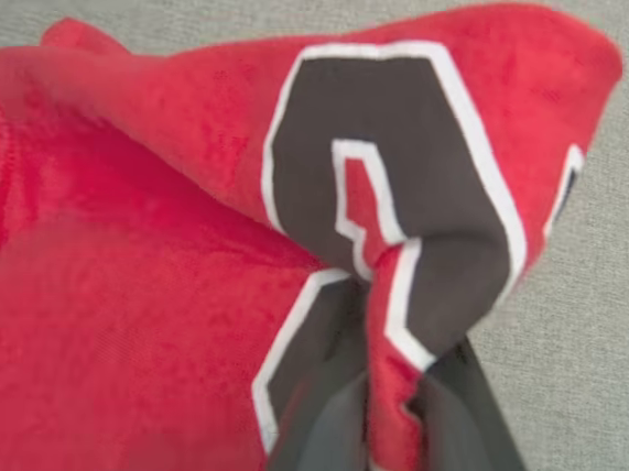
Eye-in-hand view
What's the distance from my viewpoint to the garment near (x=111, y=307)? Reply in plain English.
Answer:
The depth of the garment near (x=111, y=307) is 0.133 m.
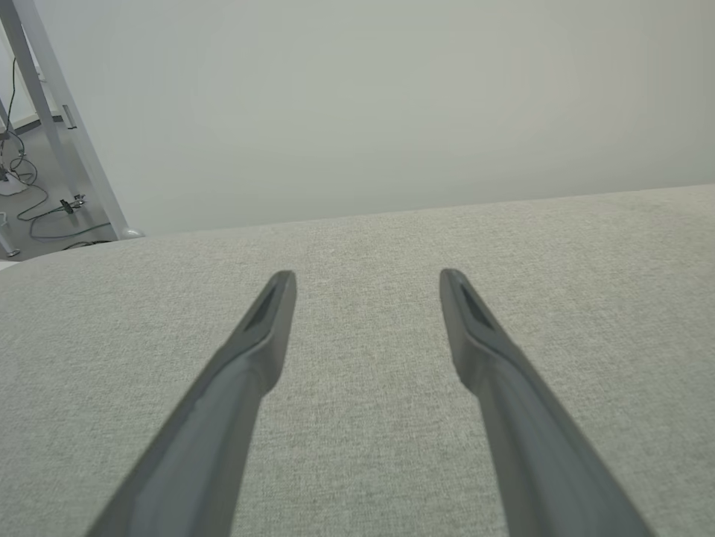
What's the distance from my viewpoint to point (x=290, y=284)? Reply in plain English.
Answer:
The depth of point (x=290, y=284) is 0.099 m.
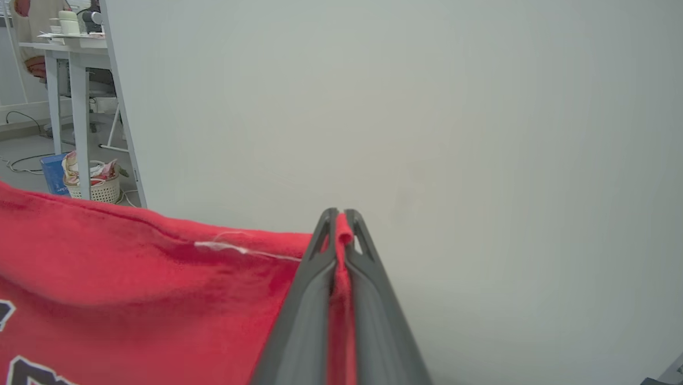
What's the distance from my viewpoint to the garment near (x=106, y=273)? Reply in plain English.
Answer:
The depth of the garment near (x=106, y=273) is 0.185 m.
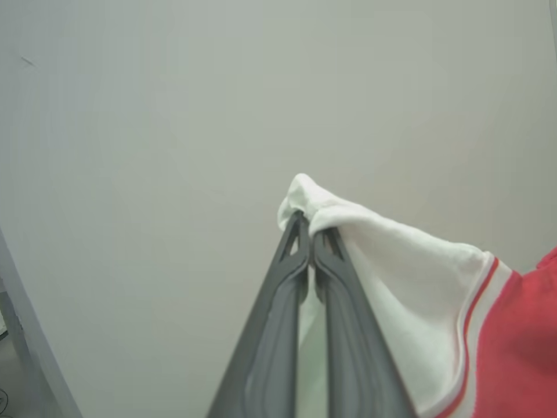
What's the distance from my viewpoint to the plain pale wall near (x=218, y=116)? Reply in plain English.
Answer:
The depth of the plain pale wall near (x=218, y=116) is 0.420 m.
